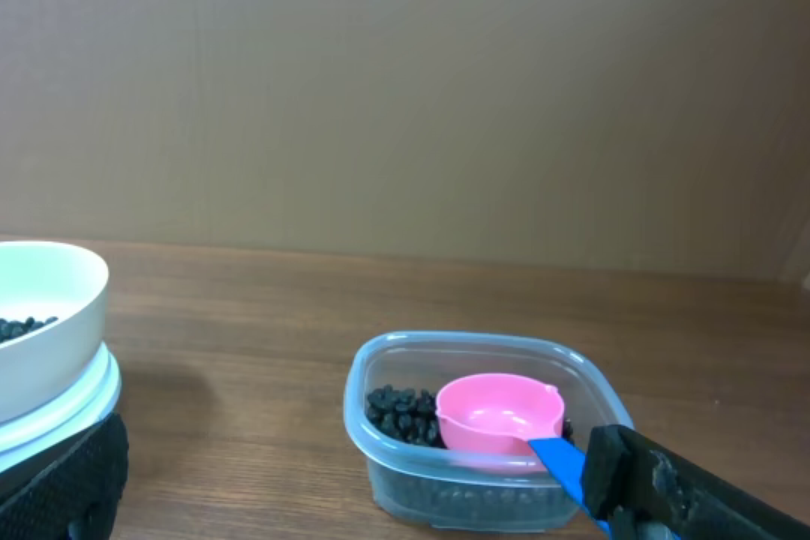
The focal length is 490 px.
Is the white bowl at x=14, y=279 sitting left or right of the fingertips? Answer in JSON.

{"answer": "left"}

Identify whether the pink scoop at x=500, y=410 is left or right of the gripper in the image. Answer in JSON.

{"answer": "right"}

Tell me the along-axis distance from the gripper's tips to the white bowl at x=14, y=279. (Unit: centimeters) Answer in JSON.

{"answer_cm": 26.5}

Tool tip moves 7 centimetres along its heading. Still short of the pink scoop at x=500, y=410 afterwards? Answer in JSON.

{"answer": true}

